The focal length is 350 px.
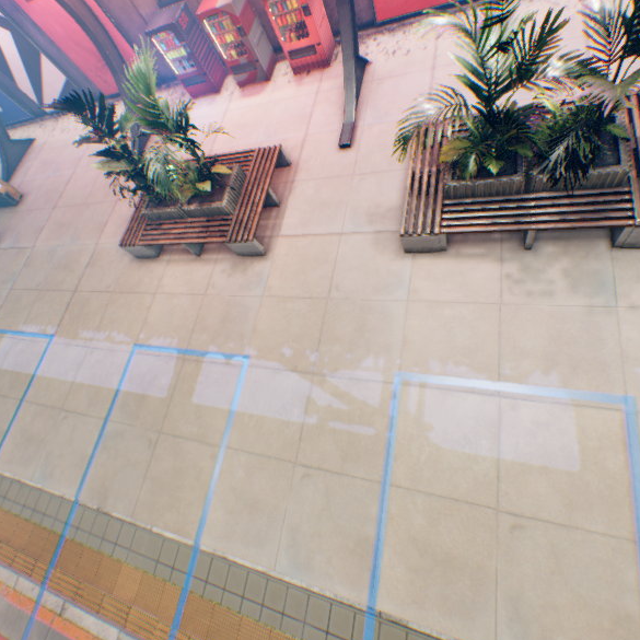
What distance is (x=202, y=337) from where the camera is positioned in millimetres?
7545

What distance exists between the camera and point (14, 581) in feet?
22.9

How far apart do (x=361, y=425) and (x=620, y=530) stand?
3.39 metres

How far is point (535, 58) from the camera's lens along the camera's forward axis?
3917 millimetres

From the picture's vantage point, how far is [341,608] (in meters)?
4.89

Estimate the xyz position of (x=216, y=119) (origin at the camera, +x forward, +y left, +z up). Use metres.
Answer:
(10.54, 3.13, 6.06)

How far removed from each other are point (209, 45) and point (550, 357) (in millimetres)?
12308

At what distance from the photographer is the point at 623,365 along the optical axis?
15.4ft

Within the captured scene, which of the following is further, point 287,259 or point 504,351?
point 287,259

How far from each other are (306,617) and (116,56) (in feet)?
46.7

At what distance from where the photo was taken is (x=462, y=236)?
626 centimetres

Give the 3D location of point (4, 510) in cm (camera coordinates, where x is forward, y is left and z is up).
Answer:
(774, 673, -406)

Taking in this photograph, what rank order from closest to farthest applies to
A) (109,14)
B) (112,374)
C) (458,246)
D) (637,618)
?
(637,618), (458,246), (112,374), (109,14)

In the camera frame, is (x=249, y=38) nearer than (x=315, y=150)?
No

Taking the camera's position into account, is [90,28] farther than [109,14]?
No

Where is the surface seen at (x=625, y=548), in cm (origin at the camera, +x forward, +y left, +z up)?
(407, -358, -267)

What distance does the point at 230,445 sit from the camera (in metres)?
6.38

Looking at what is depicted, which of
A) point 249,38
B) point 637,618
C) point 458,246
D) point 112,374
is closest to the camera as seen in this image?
point 637,618

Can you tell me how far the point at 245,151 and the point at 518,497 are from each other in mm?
8674

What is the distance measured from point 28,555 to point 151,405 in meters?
3.59

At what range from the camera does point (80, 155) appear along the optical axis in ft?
41.9

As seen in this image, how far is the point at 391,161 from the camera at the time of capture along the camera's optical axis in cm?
751

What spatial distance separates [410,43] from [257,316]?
26.3 ft
